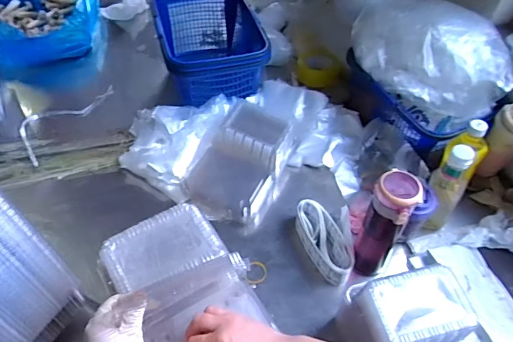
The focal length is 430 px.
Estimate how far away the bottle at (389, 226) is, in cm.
76.0
